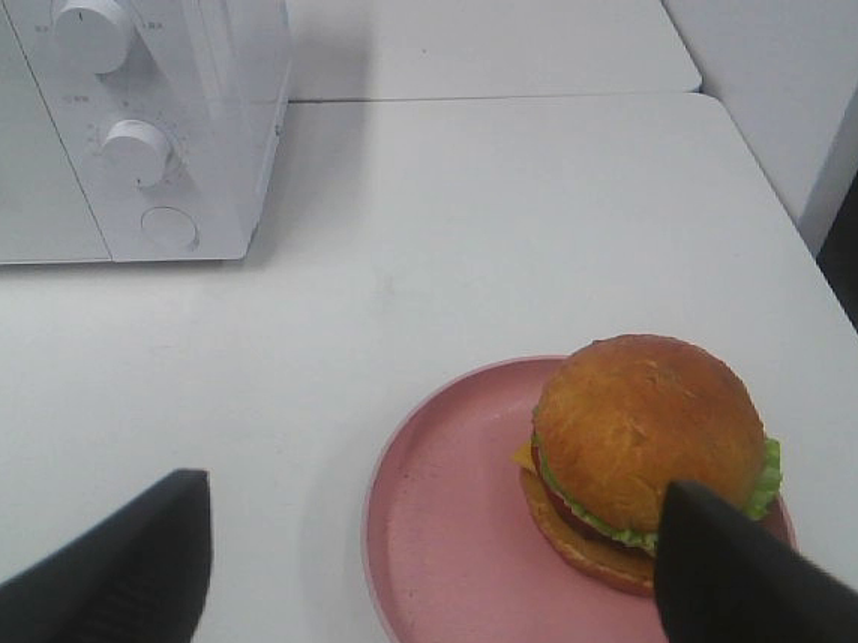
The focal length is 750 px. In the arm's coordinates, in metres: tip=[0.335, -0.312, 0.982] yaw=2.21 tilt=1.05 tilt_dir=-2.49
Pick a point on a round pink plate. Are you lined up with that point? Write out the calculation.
Round pink plate: pixel (458, 586)
Spot straight below the gripper: below the image
Gap right in the image ≈ 0.008 m
Gap up in the image ≈ 0.083 m
Image right, in the arm's axes = (cos(yaw), sin(yaw)) = (cos(2.21), sin(2.21)) = (-0.597, 0.803)
Image up, in the arm's axes = (-sin(yaw), cos(yaw)) = (-0.803, -0.597)
Move = gap right × image right + gap up × image up = 0.008 × (-0.597, 0.803) + 0.083 × (-0.803, -0.597) = (-0.071, -0.043) m
New position = tip + move = (0.335, -0.312) + (-0.071, -0.043) = (0.264, -0.355) m
Length of the move = √((-0.071)² + (-0.043)²) = 0.083 m
Lined up (within 0.02 m)? 0.083 ≥ 0.02, so no
